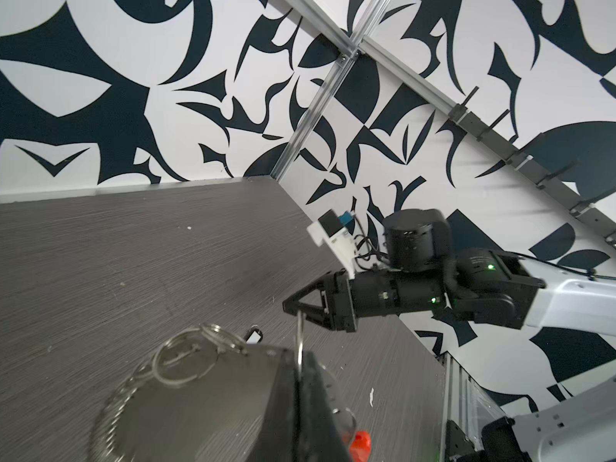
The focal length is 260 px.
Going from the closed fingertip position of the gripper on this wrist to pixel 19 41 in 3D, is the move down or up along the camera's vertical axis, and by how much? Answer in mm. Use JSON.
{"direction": "up", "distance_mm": 249}

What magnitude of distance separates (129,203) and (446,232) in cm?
50.6

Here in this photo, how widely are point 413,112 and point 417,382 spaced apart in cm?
61.3

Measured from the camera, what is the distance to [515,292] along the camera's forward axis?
0.291 meters

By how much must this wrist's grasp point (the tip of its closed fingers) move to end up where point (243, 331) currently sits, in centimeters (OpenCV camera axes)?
(-10.1, 10.7, 33.0)

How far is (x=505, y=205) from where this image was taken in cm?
63.1

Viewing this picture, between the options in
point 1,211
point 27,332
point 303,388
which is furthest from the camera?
point 1,211

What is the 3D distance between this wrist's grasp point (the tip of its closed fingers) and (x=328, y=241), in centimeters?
26.3

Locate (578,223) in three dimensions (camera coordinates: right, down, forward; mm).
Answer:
(574, -15, 577)

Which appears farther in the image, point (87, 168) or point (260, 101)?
point (260, 101)

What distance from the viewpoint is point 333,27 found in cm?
57.7

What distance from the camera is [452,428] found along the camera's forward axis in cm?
55.7

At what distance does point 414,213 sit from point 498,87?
49.3 centimetres

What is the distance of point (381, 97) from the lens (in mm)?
710

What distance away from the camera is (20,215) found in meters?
0.335

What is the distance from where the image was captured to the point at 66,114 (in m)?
0.349

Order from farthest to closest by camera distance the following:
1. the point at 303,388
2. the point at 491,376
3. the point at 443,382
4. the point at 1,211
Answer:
the point at 491,376 → the point at 443,382 → the point at 1,211 → the point at 303,388

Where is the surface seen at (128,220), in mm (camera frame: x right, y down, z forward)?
(-310, -18, 430)

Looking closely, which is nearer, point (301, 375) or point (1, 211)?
point (301, 375)

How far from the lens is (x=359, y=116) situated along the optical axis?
0.749 m

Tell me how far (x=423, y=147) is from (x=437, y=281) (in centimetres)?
47.4

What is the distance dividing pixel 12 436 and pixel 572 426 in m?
0.642

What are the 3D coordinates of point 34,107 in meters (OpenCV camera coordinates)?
(-0.364, -0.153, 0.318)

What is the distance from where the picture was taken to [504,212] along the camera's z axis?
634mm

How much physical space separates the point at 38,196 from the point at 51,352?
0.241 meters

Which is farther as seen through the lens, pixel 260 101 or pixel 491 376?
pixel 491 376

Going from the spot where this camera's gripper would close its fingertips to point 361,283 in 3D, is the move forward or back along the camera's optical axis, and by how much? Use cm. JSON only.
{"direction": "forward", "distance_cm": 24.4}
